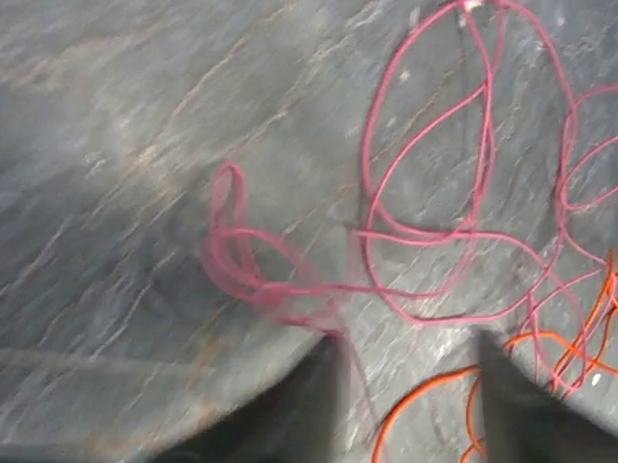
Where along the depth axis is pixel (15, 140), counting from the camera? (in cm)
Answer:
11.4 cm
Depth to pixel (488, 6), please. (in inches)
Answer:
6.7 in
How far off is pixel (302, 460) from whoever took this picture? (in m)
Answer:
0.085 m
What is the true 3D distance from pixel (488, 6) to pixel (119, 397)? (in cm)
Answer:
14.4 cm
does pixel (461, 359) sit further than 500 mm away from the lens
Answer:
No
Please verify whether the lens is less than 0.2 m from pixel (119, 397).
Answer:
Yes
